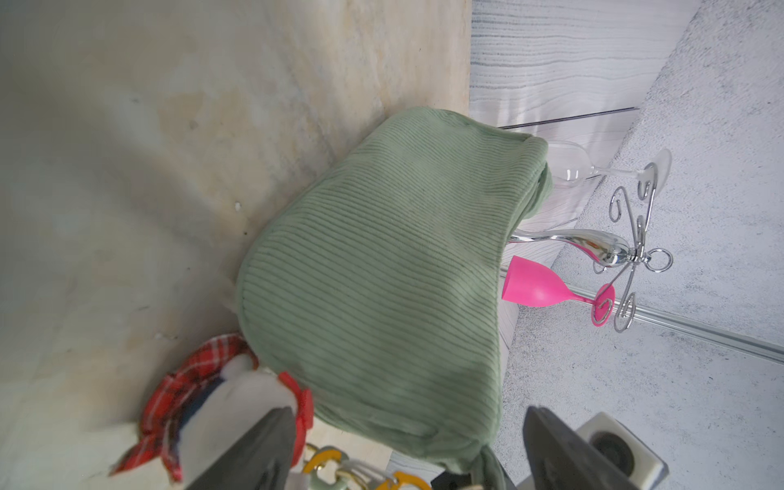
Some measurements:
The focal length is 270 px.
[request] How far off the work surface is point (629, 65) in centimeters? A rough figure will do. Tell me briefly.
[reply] Relative to the work surface, the height of point (629, 65) is 21cm.
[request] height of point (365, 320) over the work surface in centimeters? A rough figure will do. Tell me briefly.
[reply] Point (365, 320) is 8cm above the work surface.
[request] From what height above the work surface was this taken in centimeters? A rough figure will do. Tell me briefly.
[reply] The camera is 13cm above the work surface.
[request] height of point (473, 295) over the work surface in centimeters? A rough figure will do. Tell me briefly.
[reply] Measured up from the work surface, point (473, 295) is at 12cm.
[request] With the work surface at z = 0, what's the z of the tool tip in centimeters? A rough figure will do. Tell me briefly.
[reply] To bring its tips level with the work surface, the hand must descend 11cm.
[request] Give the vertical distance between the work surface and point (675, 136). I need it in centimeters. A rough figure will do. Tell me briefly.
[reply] Relative to the work surface, the height of point (675, 136) is 31cm.
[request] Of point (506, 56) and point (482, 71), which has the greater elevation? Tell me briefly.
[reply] The one that's higher is point (506, 56).
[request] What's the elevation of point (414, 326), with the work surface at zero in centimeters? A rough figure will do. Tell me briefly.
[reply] Measured up from the work surface, point (414, 326) is at 10cm.
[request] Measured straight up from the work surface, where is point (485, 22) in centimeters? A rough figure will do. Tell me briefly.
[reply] Measured up from the work surface, point (485, 22) is at 2cm.
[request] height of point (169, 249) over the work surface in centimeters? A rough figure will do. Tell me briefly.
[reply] Measured up from the work surface, point (169, 249) is at 0cm.
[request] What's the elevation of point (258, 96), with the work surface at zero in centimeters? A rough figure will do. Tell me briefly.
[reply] Point (258, 96) is 0cm above the work surface.
